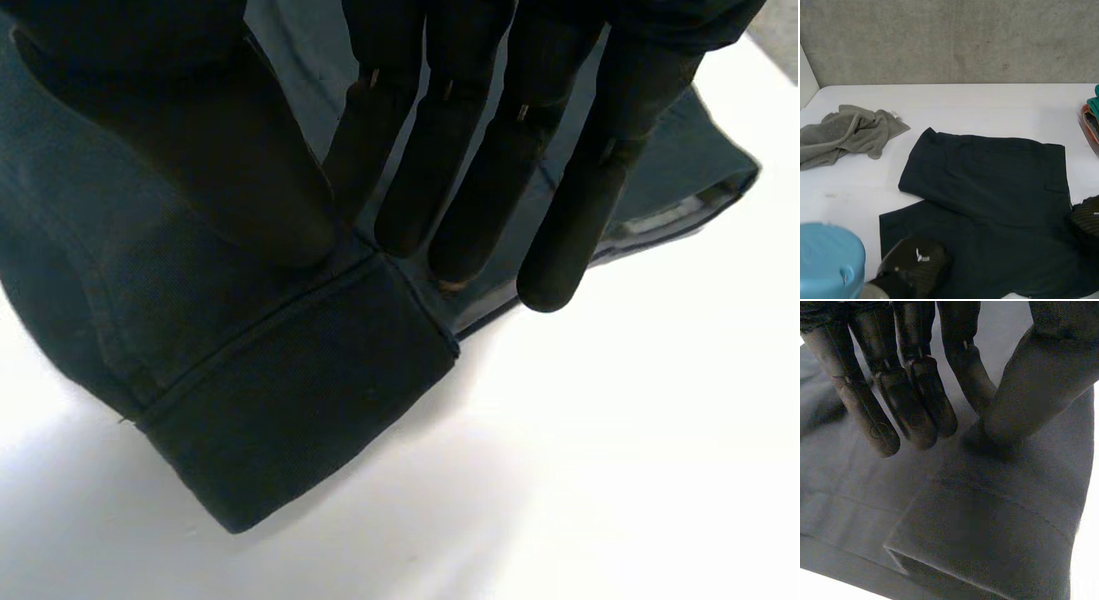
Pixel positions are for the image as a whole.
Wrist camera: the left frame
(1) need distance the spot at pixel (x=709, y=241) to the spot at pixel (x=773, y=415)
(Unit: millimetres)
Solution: I'd say 121 millimetres.
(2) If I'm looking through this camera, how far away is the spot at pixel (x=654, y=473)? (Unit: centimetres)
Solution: Roughly 24.3 centimetres from the viewpoint.
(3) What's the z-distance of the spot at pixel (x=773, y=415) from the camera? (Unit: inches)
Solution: It's roughly 11.1 inches from the lens.
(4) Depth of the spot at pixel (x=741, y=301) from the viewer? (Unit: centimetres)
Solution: Looks like 32.0 centimetres.
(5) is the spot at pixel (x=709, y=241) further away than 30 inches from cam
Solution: No
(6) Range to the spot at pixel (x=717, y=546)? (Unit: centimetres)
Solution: I'd say 23.7 centimetres.
